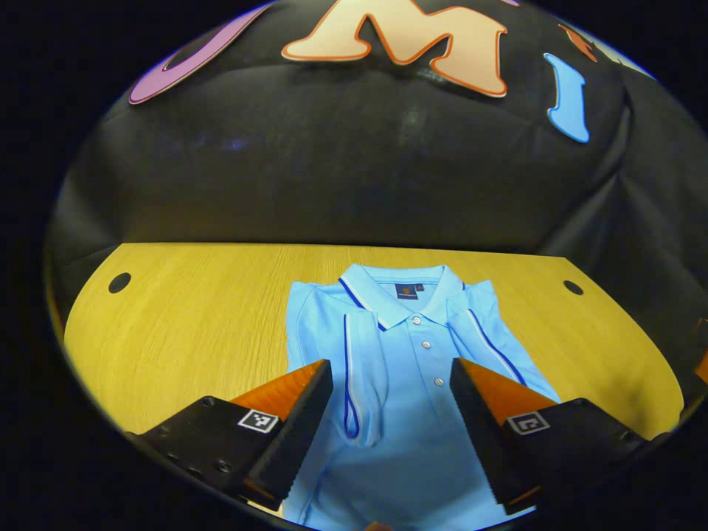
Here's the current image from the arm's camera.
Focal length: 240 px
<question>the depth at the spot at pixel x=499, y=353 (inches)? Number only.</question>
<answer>7.1</answer>
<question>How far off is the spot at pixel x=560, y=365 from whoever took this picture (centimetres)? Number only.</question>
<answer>16.6</answer>
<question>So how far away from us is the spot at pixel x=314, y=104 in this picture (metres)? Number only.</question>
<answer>0.238</answer>
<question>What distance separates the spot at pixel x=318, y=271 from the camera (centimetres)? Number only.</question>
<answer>32.1</answer>
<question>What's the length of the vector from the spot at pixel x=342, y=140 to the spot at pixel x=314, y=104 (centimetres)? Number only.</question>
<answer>7.4</answer>
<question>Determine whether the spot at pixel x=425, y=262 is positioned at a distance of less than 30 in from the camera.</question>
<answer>yes</answer>
